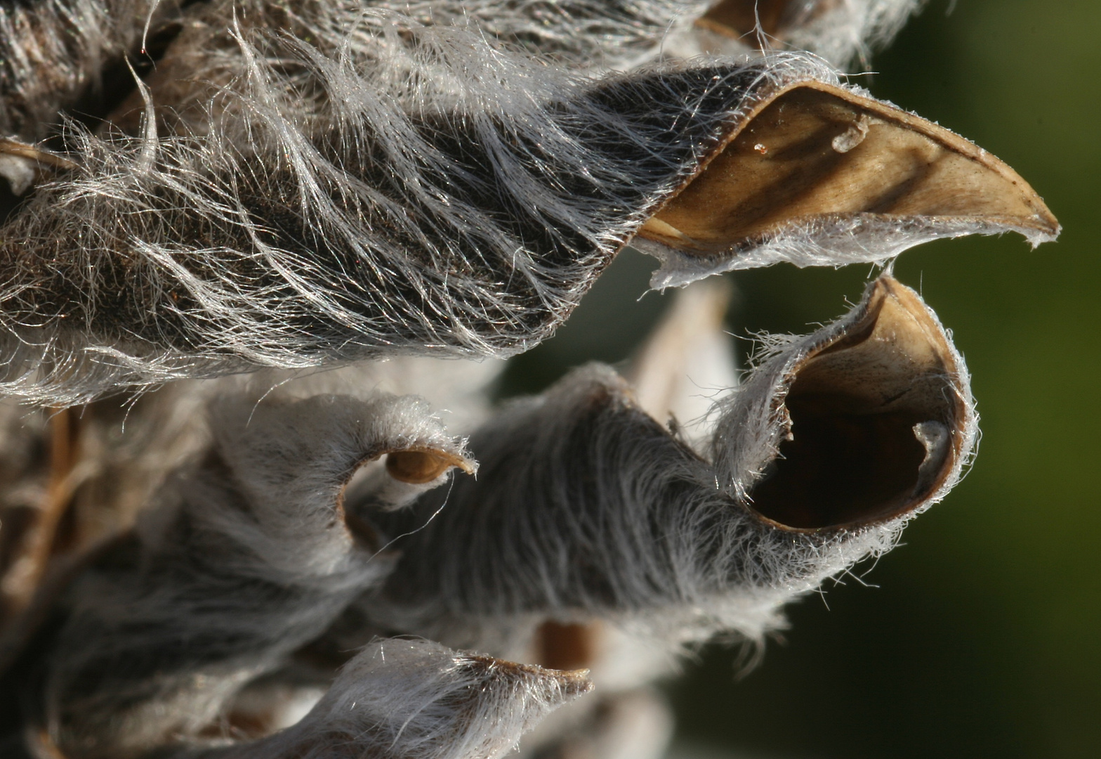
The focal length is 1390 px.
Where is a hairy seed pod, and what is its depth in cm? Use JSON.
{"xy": [684, 504], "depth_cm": 4.7}
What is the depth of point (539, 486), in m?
0.053
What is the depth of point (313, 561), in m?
0.049
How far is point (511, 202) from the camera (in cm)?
4.1
